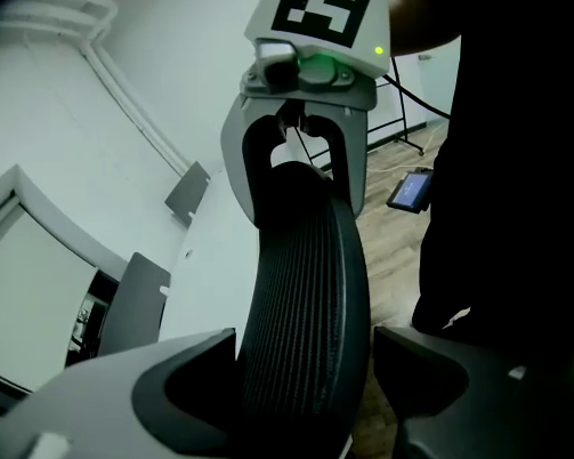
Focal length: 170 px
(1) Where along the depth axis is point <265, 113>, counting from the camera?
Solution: Point <265, 113> sits about 125 millimetres away.
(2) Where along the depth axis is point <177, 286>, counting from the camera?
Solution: Point <177, 286> sits about 795 millimetres away.
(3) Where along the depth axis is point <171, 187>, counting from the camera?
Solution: Point <171, 187> sits about 1341 millimetres away.
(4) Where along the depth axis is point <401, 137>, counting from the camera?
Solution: Point <401, 137> sits about 1895 millimetres away.
